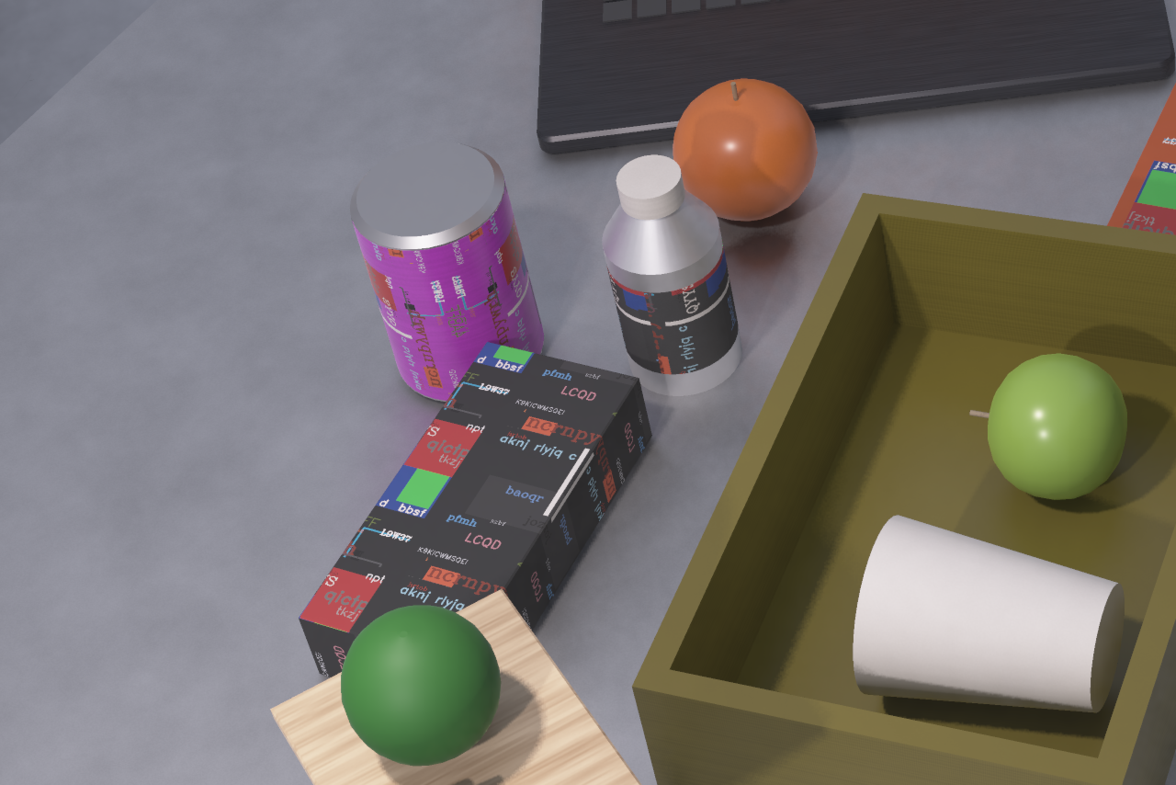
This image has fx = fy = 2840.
- Ranking the bottle at (670, 281) and the ball at (420, 685) by distance from the camera, which comes out farther?
- the bottle
- Ranking the cup at (982, 624) and the surface at (992, 313) by distance from the camera, which comes out farther?
- the surface at (992, 313)
- Ranking the surface at (305, 75) and the surface at (695, 642) by distance from the camera, which comes out farther?
- the surface at (305, 75)
